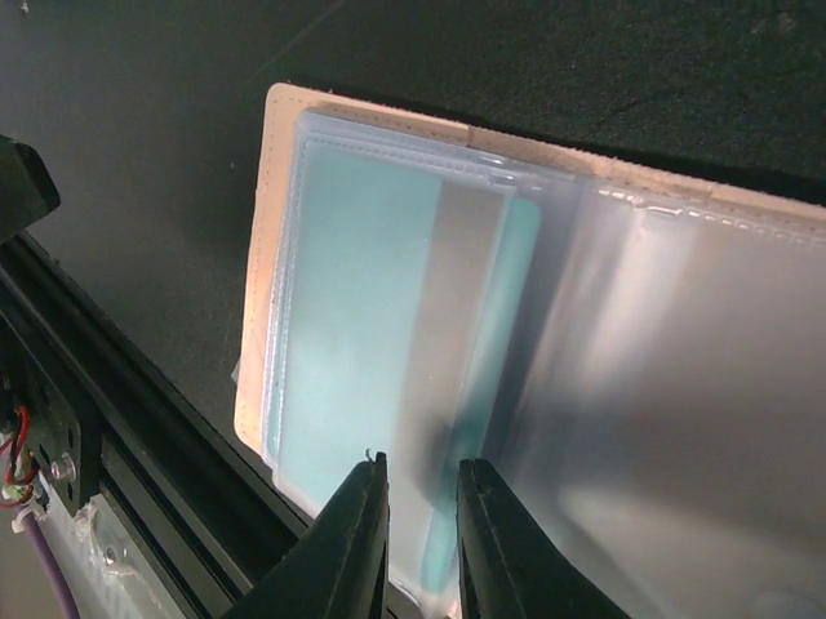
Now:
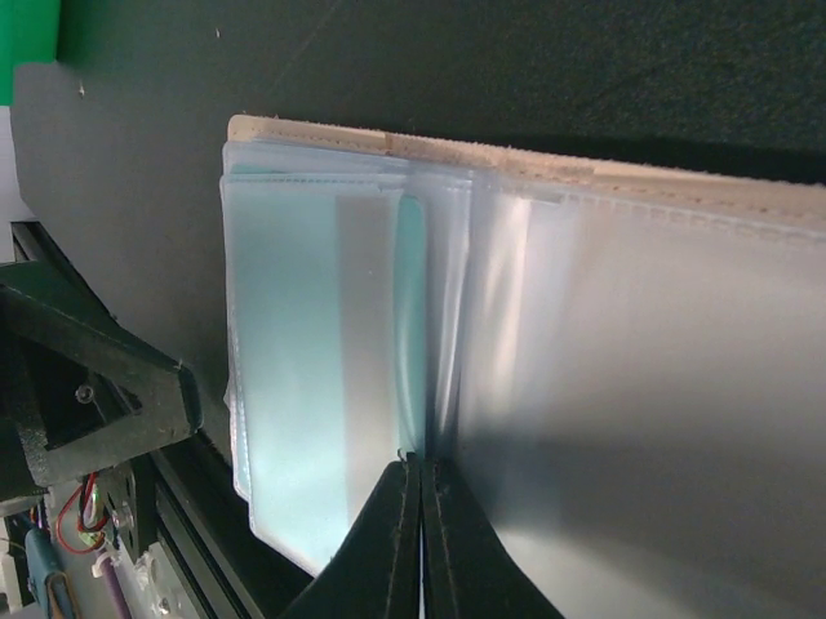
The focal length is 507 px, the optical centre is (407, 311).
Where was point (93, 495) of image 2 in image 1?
[22, 447]
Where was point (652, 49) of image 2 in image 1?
[682, 72]
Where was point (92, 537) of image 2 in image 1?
[18, 490]
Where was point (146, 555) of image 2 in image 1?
[88, 506]
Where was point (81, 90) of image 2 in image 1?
[24, 7]
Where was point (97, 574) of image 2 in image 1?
[18, 529]
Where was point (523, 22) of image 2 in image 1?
[568, 28]
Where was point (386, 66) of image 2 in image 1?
[424, 44]
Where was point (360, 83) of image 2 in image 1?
[393, 55]
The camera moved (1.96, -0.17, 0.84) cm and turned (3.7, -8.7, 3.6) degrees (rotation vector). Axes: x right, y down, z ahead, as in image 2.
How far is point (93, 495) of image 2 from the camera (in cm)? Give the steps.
Same point in image 1: (22, 447)
Lens distortion: small
With the camera's turn undone = (22, 447) rotated by (-3.7, 8.7, -3.6) degrees = (135, 488)
Parallax in x = 135 - 93 = 42 px
Pixels from centre = 135 - 407 = -272 px
Depth = (focal length * move right - pixels from centre * move ahead) / parallax = (507 * 1.96 - (-272) * 0.84) / 42 = (993.72 - (-228.48)) / 42 = 1222.2 / 42 = 29.1 cm
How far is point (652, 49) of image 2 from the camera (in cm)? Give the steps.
Same point in image 1: (682, 72)
Lens distortion: small
With the camera's turn undone = (682, 72) rotated by (-3.7, 8.7, -3.6) degrees = (764, 70)
Parallax in x = 764 - 652 = 112 px
Pixels from centre = 764 - 407 = 357 px
Depth = (focal length * move right - pixels from centre * move ahead) / parallax = (507 * 1.96 - 357 * 0.84) / 112 = (993.72 - 299.88) / 112 = 693.84 / 112 = 6.2 cm
